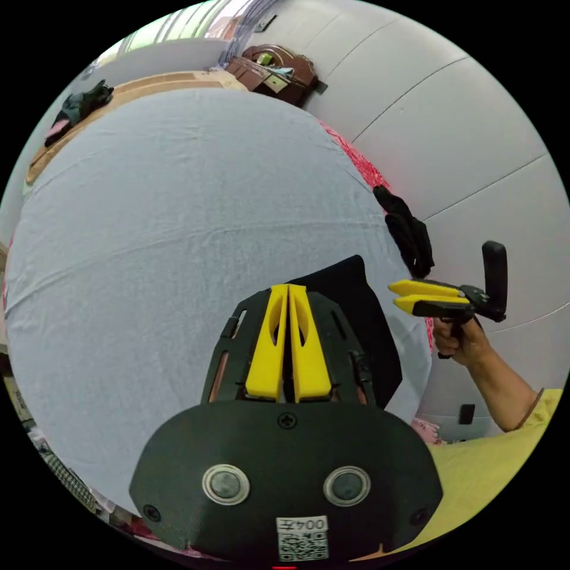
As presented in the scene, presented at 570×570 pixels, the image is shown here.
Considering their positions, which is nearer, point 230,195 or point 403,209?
point 230,195

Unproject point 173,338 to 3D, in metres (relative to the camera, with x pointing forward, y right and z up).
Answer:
(0.164, -0.136, -0.056)

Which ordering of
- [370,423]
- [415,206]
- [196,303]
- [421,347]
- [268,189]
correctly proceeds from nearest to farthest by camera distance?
[370,423], [196,303], [268,189], [421,347], [415,206]

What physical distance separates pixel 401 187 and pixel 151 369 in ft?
3.415

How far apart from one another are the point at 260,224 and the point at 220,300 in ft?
0.450

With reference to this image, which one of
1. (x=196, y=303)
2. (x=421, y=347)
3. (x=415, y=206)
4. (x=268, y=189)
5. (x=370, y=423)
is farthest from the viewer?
(x=415, y=206)

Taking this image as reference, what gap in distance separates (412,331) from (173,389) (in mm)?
550

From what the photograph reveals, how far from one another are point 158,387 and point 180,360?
0.046 m

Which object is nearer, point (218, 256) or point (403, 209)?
point (218, 256)

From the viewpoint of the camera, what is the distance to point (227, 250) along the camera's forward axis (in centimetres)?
22.1

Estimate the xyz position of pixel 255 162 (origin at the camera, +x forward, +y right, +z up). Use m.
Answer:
(0.285, -0.070, 0.268)

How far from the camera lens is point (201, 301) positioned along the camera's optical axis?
7.50 inches

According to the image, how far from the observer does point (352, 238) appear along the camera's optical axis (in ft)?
1.166

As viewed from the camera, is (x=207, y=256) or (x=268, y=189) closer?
(x=207, y=256)

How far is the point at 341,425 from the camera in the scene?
1.78 inches

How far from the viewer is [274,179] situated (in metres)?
0.296

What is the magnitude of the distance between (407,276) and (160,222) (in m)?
0.618

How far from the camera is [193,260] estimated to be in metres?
0.196

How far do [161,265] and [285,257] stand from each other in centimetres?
18.2

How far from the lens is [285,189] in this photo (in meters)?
0.302

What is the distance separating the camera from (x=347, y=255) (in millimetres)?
332

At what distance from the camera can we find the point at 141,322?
149mm

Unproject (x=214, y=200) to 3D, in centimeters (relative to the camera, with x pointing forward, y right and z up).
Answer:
(22.7, -11.8, 14.2)
